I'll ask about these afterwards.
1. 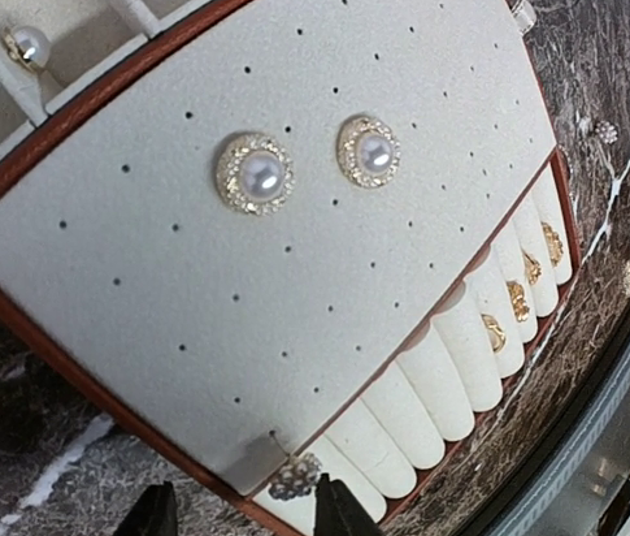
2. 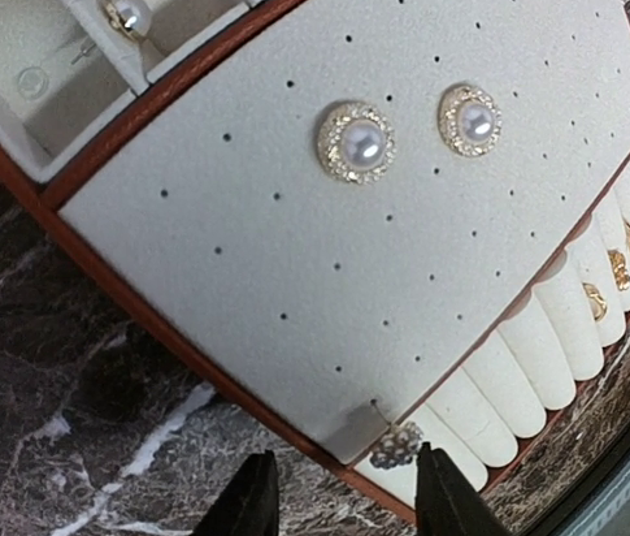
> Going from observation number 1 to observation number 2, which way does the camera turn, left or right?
Left
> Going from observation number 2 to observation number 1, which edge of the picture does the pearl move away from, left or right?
Right
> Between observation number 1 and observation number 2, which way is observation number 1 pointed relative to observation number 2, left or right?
Right
